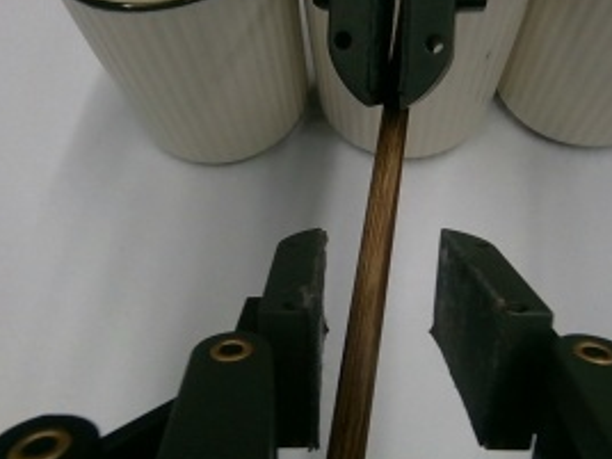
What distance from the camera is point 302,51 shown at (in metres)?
0.22

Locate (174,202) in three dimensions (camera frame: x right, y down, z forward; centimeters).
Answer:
(-6.2, -1.3, 24.1)

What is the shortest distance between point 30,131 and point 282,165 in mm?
136

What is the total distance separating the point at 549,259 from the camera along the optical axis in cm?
21.0

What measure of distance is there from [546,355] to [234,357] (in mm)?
45

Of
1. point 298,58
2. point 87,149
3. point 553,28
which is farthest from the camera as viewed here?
point 87,149

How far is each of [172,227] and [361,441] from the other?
0.17 meters

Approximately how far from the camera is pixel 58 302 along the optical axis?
0.23 meters

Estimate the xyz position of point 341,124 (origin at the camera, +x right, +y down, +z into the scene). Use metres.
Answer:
(0.017, -0.049, 0.233)

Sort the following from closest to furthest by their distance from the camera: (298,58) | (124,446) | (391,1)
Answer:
(124,446) < (391,1) < (298,58)

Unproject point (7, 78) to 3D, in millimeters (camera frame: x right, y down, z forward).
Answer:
(-165, -84, 287)

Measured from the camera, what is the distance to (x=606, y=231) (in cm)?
21.2

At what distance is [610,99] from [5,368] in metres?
0.28

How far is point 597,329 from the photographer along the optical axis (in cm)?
19.5

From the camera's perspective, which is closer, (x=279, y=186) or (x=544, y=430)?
(x=544, y=430)

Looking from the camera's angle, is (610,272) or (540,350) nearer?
(540,350)

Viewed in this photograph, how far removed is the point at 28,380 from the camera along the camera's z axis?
212 mm

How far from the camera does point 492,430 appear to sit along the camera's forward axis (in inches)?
3.05

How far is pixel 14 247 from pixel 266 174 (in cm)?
12.2

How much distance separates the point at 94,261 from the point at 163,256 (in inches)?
1.25

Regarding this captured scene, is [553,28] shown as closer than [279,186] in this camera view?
Yes

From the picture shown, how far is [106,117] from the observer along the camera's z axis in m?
0.27

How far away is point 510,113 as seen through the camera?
24.4cm
